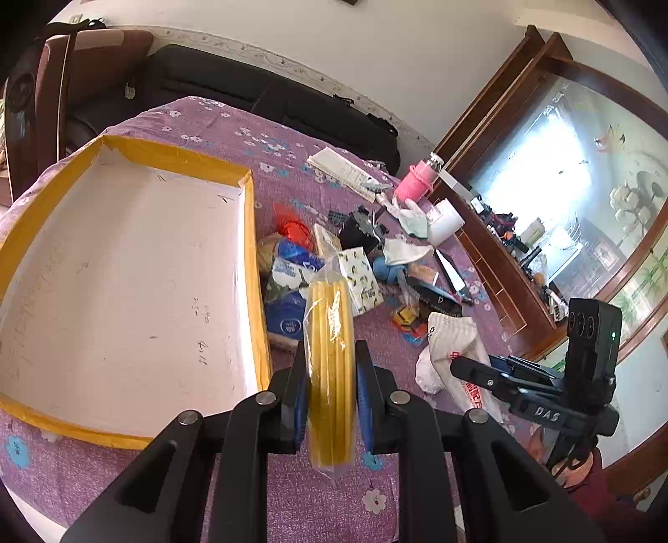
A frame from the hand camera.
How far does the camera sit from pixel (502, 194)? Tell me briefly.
I'd say 130.6 cm.
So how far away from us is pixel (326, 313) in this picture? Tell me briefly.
It's 10.8 cm away.
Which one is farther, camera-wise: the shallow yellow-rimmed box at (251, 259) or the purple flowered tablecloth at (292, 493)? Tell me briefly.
Looks like the shallow yellow-rimmed box.
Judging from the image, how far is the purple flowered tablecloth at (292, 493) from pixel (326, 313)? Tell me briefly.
That's roughly 13.8 cm.
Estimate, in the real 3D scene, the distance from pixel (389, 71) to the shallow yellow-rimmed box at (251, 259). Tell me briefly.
Around 190.0 cm.
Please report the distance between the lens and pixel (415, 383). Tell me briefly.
Looks like 27.5 cm.
